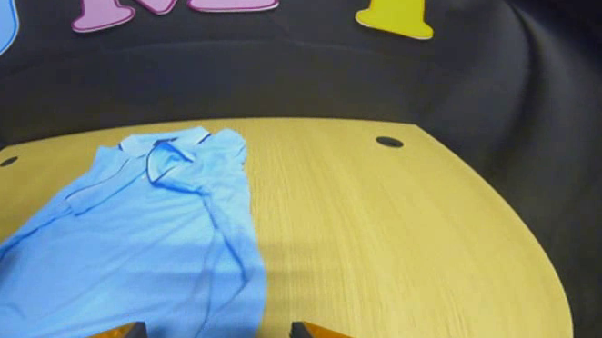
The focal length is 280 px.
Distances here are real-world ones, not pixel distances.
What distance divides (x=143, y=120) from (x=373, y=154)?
523mm

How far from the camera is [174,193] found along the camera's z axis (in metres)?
0.351

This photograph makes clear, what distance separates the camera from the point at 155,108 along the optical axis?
565mm

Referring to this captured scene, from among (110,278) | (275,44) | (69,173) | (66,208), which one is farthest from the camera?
(275,44)

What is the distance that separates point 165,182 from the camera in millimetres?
357

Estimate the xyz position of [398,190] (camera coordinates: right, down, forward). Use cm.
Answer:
(16.1, 2.9, 42.2)

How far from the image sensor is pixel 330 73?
579 mm

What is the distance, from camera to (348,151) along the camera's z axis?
52.3cm

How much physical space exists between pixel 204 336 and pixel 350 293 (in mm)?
145

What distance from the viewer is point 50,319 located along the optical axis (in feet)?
0.449

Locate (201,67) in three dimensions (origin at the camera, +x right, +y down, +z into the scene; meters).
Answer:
(-0.183, -0.253, 0.514)

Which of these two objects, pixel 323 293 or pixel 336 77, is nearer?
pixel 323 293

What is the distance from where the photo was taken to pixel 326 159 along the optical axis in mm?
483

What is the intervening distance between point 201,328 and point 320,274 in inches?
5.11

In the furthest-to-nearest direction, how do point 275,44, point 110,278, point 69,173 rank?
point 275,44 > point 69,173 > point 110,278

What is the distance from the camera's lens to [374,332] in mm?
200

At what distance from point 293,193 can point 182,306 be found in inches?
8.99

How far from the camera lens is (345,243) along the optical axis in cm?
30.2

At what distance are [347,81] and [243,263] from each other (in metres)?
0.520

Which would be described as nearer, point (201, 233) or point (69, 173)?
point (201, 233)

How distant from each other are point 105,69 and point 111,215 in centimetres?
39.3

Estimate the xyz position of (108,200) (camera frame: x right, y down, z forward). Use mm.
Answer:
(-270, 40, 321)

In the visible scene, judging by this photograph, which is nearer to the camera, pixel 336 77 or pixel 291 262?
pixel 291 262
